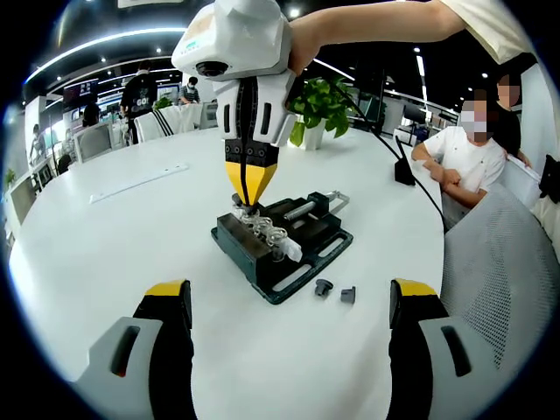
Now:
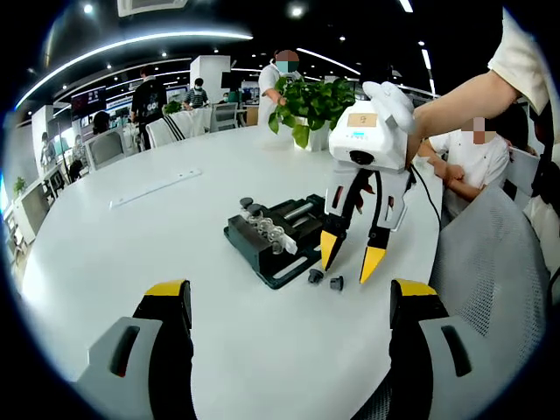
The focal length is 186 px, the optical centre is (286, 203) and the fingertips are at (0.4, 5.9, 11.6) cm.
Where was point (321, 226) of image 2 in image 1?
[327, 227]
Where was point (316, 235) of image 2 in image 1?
[320, 239]
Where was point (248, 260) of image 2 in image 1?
[242, 268]
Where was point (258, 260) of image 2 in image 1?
[255, 269]
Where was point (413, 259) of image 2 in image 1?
[421, 265]
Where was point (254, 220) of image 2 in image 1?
[249, 220]
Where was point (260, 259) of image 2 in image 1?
[257, 268]
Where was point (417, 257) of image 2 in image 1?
[425, 263]
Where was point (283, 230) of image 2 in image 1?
[285, 232]
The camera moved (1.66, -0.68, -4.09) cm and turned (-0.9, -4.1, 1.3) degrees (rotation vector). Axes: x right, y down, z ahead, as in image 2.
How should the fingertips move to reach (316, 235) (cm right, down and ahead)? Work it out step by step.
Same point in image 1: (320, 239)
Lens distortion: small
Without the rotation = (320, 239) rotated by (0.9, 4.1, -1.3) degrees = (335, 236)
Parallax in x = 335 - 316 = 19 px
Pixels from centre = 335 - 286 = 49 px
Depth = (focal length * move right - pixels from centre * move ahead) / parallax = (186 * 1.66 - 49 * (-4.09)) / 19 = (308.76 - (-200.41)) / 19 = 509.17 / 19 = 26.8 cm
Right of the camera ~ 4.4 cm
Down from the camera ~ 4.8 cm
Offset = (right, down, depth) - fingertips = (4.4, 4.8, 26.8) - (0.4, 5.9, 11.6) = (4.0, -1.1, 15.2) cm
Between the fingers? no
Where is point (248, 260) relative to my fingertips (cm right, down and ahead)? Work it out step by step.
Same point in image 1: (242, 268)
Lens distortion: small
Without the rotation = (242, 268) rotated by (0.9, 4.1, -1.3) degrees = (257, 265)
Parallax in x = 257 - 248 = 9 px, too small to triangulate
Depth by eye ~ 23.0 cm
Right of the camera ~ -4.9 cm
Down from the camera ~ 7.4 cm
Offset = (right, down, depth) - fingertips = (-4.9, 7.4, 23.0) - (0.4, 5.9, 11.6) = (-5.3, 1.5, 11.4) cm
Between the fingers? no
